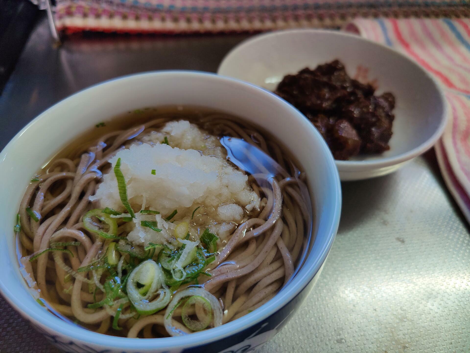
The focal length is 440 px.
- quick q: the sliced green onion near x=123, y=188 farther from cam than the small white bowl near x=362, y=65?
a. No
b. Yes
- a.
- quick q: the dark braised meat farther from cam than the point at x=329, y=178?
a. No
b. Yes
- b.
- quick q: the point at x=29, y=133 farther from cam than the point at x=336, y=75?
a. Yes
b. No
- b.
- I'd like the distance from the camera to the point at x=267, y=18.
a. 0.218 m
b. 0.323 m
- b.
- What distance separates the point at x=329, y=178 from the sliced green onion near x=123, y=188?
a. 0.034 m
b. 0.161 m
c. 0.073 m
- c.
